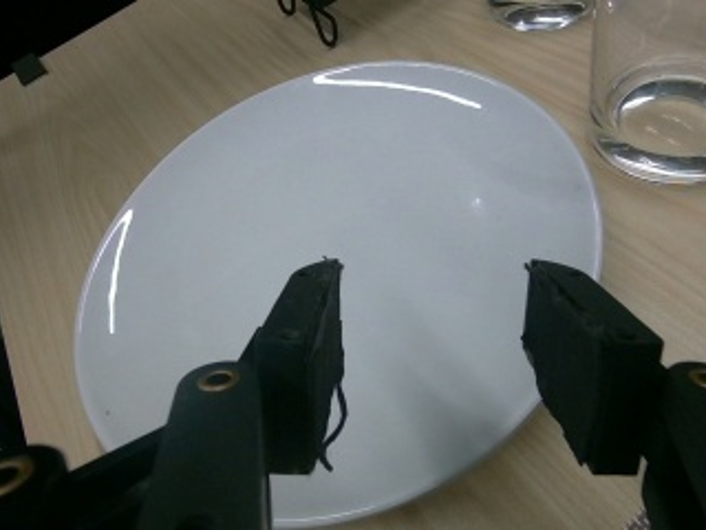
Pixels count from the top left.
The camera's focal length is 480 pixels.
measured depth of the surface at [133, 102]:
0.33 m
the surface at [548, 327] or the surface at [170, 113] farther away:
The surface at [170, 113]
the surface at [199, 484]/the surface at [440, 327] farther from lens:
The surface at [440, 327]
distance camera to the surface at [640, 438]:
0.07 m
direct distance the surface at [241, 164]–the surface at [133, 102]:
0.14 m
